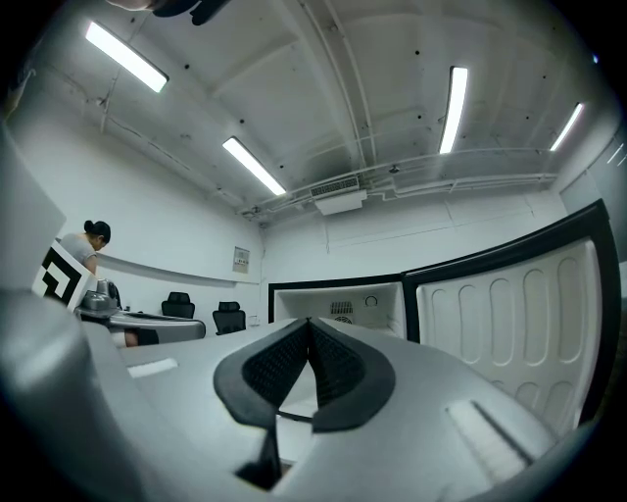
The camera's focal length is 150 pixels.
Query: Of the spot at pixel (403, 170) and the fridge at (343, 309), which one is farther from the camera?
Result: The spot at pixel (403, 170) is further.
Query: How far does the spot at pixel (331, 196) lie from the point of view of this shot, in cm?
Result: Looks like 267.9cm.
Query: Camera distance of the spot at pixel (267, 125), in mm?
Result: The camera is 1798mm from the spot at pixel (267, 125).
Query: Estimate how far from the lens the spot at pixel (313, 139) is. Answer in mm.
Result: 2095mm from the camera.
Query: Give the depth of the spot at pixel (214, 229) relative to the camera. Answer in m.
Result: I'd estimate 2.690m.
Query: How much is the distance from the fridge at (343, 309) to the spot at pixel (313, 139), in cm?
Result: Close to 251.9cm.
